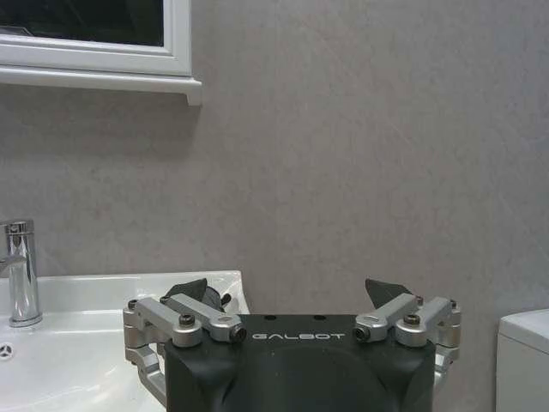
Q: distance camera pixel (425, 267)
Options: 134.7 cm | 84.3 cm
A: 84.3 cm
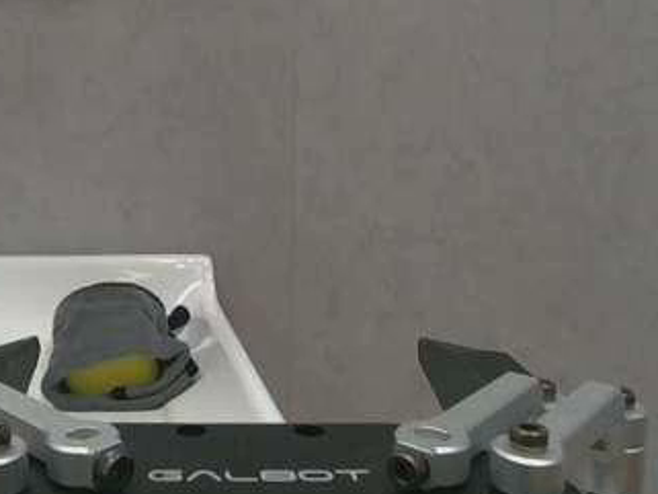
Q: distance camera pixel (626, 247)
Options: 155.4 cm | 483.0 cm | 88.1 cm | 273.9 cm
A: 88.1 cm
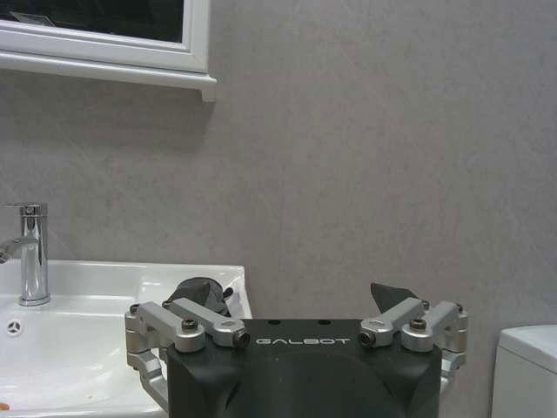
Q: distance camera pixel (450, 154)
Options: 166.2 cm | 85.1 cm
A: 85.1 cm
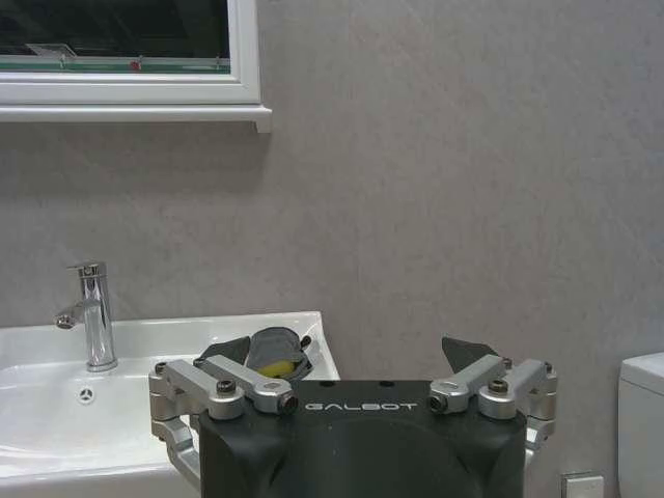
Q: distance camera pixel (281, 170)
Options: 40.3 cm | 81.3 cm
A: 81.3 cm
